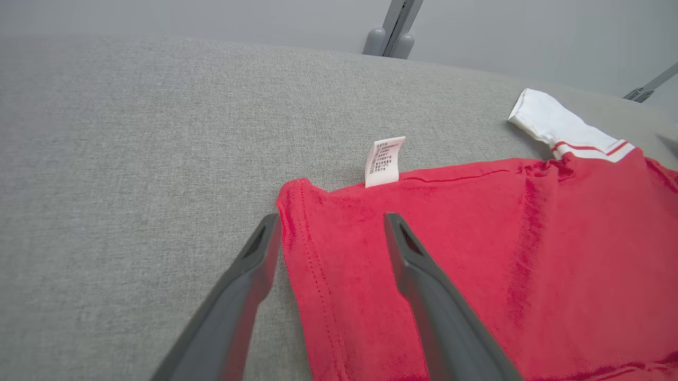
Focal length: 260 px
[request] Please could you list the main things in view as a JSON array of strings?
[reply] ["red garment with white trim", "white label", "grey fabric-like surface", "two dark gripper fingers", "metallic parts in the background"]
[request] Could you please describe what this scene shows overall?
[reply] A red garment with white trim and a small white label lies on a grey, fabric-like surface. Two dark gripper fingers reach in from the bottom of the view, one over the garment and one near its edge. Behind the surface is a plain, pale grey background with some metallic parts near the top.
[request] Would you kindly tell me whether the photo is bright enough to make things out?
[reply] Yes, the lighting is fairly even and bright enough to see things clearly.
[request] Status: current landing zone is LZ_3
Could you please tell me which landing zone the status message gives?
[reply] The status message gives the landing zone as LZ_3.
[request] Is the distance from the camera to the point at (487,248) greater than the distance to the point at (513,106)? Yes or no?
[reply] no
